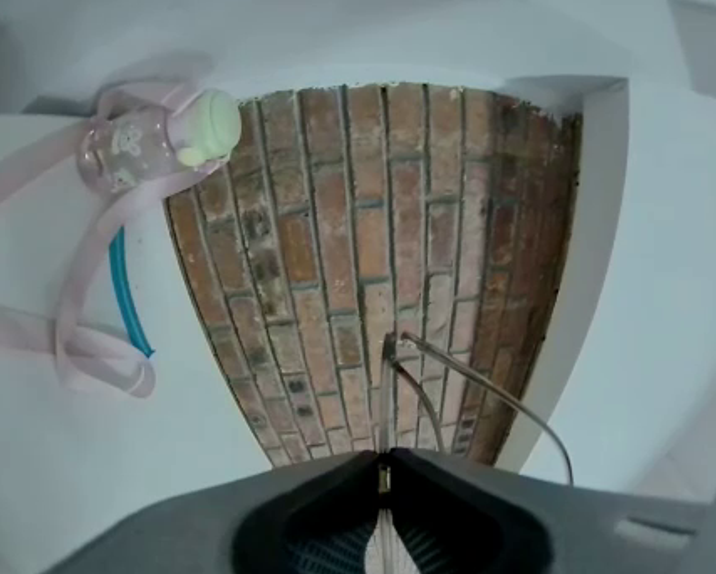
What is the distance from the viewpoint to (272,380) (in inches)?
19.84

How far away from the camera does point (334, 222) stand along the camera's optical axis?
0.40 meters

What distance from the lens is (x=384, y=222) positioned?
40.7 centimetres

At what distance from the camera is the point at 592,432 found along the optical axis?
411mm

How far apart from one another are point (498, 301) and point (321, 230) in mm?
365

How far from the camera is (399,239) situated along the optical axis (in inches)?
16.42

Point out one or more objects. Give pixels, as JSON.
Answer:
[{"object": "glasses", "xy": [505, 396]}]

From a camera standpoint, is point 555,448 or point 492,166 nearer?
point 492,166

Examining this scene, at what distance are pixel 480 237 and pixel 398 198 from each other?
0.530 feet

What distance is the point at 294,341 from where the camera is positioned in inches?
18.66

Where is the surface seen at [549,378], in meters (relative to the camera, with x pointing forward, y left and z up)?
(0.415, -0.396, -0.179)

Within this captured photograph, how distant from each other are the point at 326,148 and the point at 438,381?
0.51 meters

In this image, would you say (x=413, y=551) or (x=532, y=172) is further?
(x=532, y=172)

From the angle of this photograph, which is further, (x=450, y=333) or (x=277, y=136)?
(x=450, y=333)

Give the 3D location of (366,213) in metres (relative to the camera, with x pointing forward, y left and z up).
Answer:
(0.402, -0.012, 0.116)

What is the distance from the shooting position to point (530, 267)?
0.44 m

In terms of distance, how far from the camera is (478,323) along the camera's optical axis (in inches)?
18.99

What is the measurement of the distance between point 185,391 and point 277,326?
19.9cm
